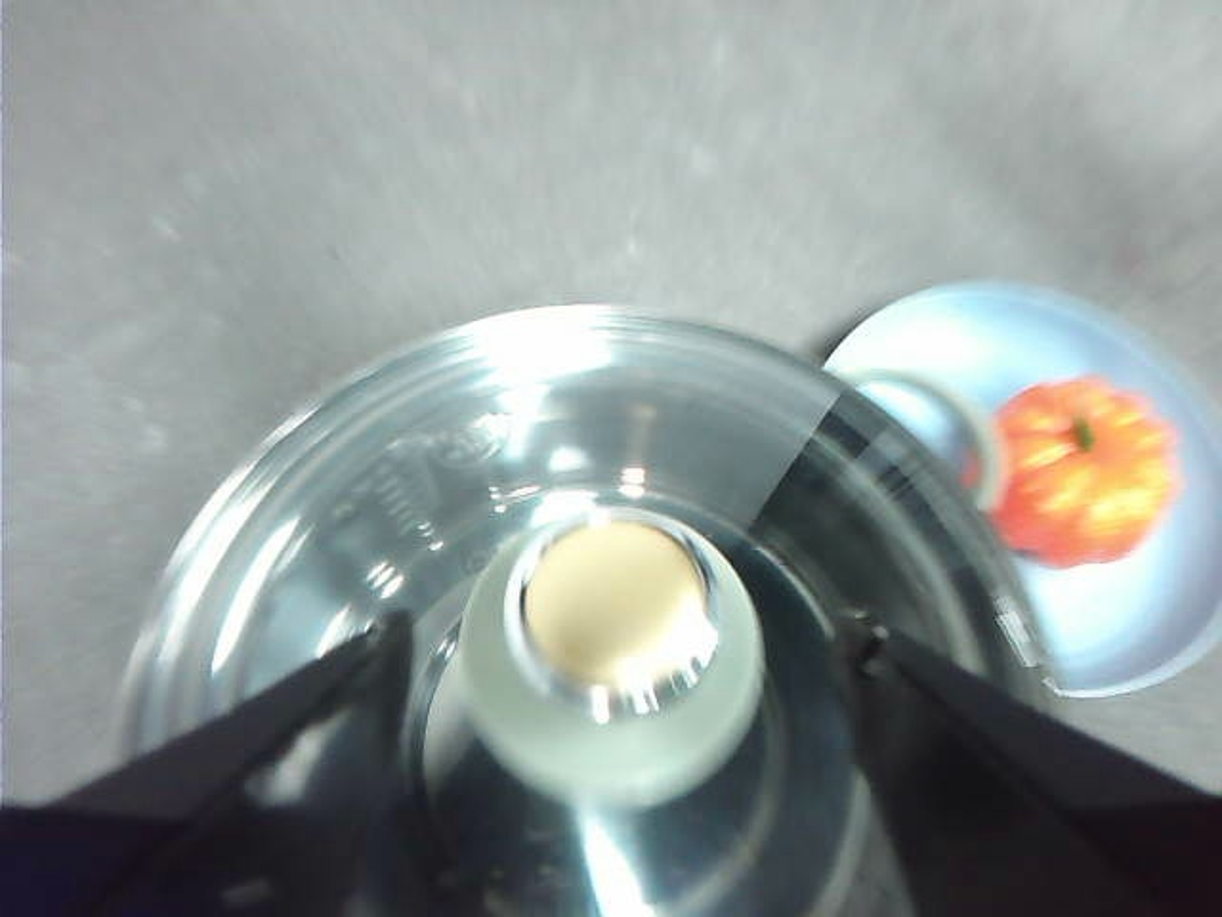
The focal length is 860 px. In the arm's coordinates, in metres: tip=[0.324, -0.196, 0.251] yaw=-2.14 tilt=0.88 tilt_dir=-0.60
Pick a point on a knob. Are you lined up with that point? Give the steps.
Knob: pixel (615, 633)
Going straight down, the gripper lands at: (619, 719)
Offset right in the image: about -0.001 m
Offset up in the image: about 0.016 m
Image right, in the arm's axes = (cos(yaw), sin(yaw)) = (cos(-2.14), sin(-2.14)) = (-0.539, -0.842)
Image up, in the arm's axes = (-sin(yaw), cos(yaw)) = (0.842, -0.539)
Move = offset right * image right + offset up * image up = -0.001 * (-0.539, -0.842) + 0.016 * (0.842, -0.539) = (0.014, -0.008) m
Target = tip + move = (0.324, -0.196) + (0.014, -0.008) = (0.338, -0.204) m
Distance to move = sqrt(0.014^2 + (-0.008)^2) = 0.016 m
Lined up (within 0.02 m)? 0.016 < 0.02, so yes
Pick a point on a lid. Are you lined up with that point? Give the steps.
Lid: pixel (346, 554)
Going straight down, the gripper lands at: (619, 719)
Offset right in the image: about -0.085 m
Offset up in the image: about 0.070 m
Image right, in the arm's axes = (cos(yaw), sin(yaw)) = (cos(-2.14), sin(-2.14)) = (-0.539, -0.842)
Image up, in the arm's axes = (-sin(yaw), cos(yaw)) = (0.842, -0.539)
Move = offset right * image right + offset up * image up = -0.085 * (-0.539, -0.842) + 0.070 * (0.842, -0.539) = (0.105, 0.034) m
Target = tip + move = (0.324, -0.196) + (0.105, 0.034) = (0.429, -0.162) m
Distance to move = sqrt(0.105^2 + 0.034^2) = 0.110 m
Lined up (within 0.02 m)? 0.110 >= 0.02, so no
